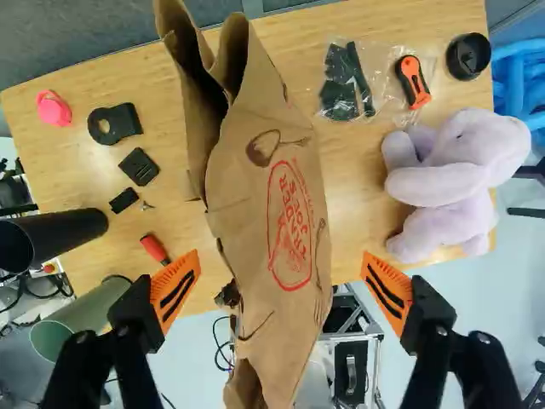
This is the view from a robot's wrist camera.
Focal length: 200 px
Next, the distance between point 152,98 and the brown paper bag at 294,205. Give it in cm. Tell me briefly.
~37.3 cm

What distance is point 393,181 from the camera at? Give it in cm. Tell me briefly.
Around 38.5 cm.

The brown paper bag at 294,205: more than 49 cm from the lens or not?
No

